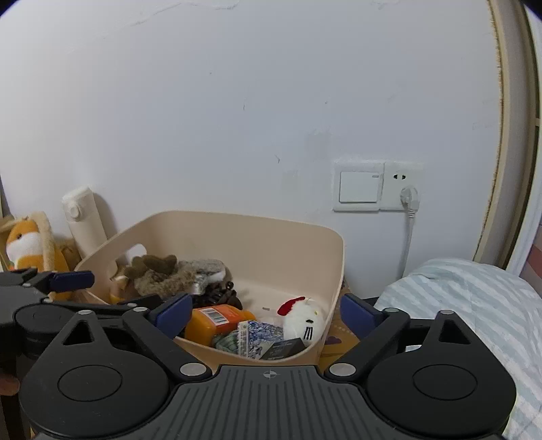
[INFO] camera depth of pixel (198, 33) (inches): 10.9
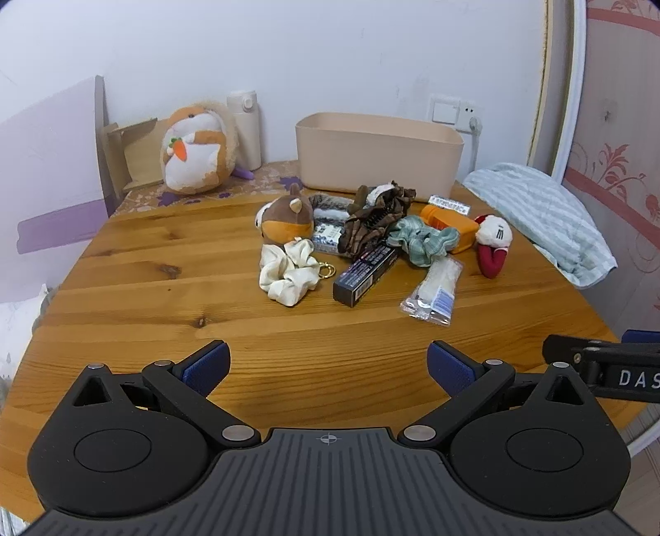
[INFO] camera depth of pixel (320, 149) (inches): 19.0
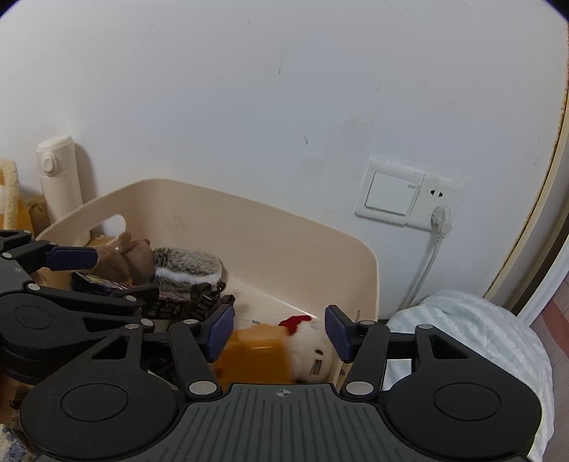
[INFO] camera depth of pixel (186, 153) (inches): 12.6
